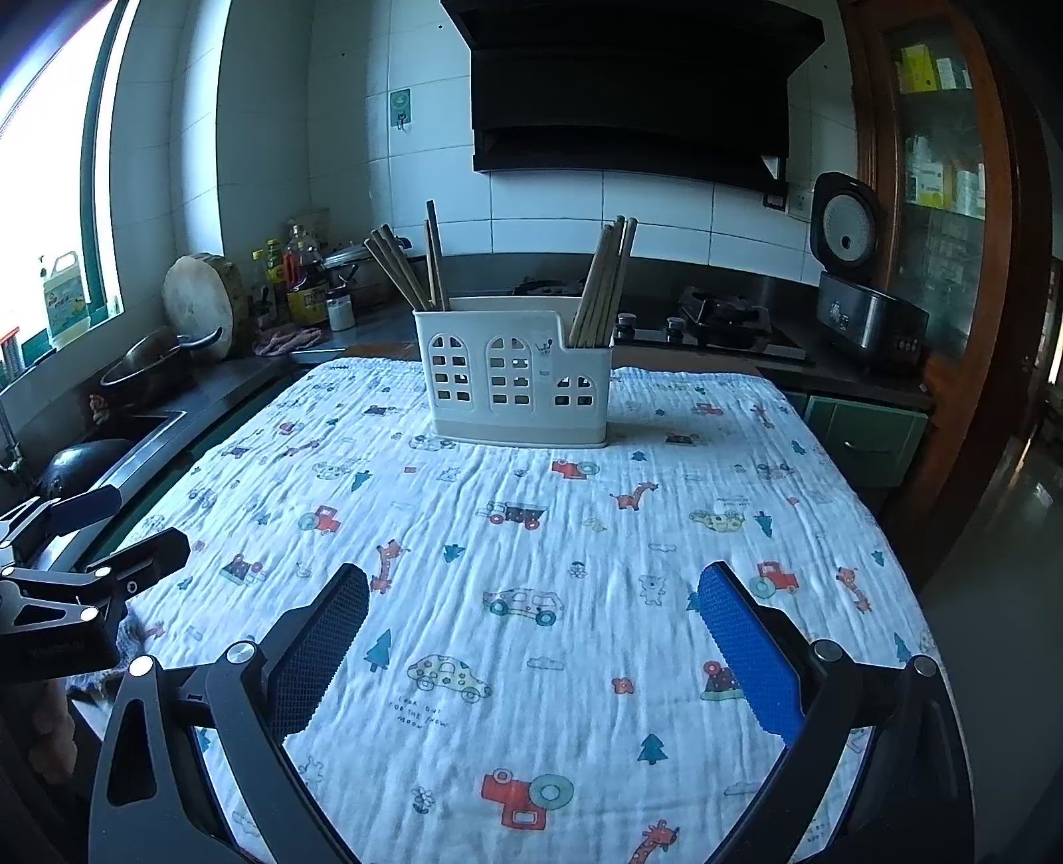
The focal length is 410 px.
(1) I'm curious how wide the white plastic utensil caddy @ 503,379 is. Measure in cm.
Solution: 18.5 centimeters
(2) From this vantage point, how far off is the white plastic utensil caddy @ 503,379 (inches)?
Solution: 15.4 inches
